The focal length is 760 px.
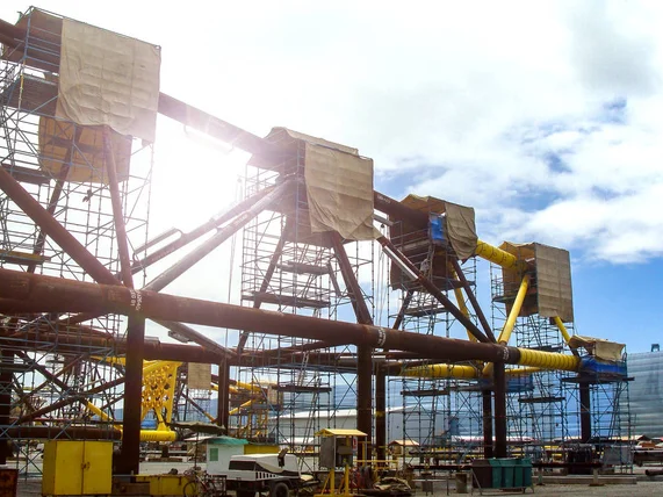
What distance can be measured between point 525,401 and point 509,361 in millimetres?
10779

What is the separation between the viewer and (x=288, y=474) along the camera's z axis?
2555 cm

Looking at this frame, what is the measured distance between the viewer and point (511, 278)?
50.7 metres

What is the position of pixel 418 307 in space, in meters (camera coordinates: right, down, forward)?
(4.76, 3.20, 41.64)

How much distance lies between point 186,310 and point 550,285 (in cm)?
3013

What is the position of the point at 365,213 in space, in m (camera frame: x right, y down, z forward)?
(1.60, -1.68, 36.21)

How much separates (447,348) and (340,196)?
8.76 m

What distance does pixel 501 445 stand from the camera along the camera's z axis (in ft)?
129

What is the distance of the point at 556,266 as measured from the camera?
163ft

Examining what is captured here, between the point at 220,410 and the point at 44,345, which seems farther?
the point at 220,410

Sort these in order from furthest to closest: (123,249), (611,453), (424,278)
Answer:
(611,453) → (424,278) → (123,249)

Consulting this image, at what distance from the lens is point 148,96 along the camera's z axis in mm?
28276

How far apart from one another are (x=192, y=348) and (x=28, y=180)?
13.9m

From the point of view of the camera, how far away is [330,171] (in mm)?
34719

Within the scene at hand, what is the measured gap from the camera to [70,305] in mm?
23312

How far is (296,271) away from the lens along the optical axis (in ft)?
116

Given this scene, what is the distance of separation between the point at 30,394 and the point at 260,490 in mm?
10428

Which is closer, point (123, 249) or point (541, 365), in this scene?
point (123, 249)

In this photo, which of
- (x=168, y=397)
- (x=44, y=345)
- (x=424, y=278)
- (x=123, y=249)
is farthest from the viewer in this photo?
(x=168, y=397)

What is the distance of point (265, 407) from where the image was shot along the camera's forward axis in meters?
34.9

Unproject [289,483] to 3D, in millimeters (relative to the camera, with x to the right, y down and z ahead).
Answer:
(-1391, 7827, 25396)

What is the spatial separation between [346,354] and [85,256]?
1764cm
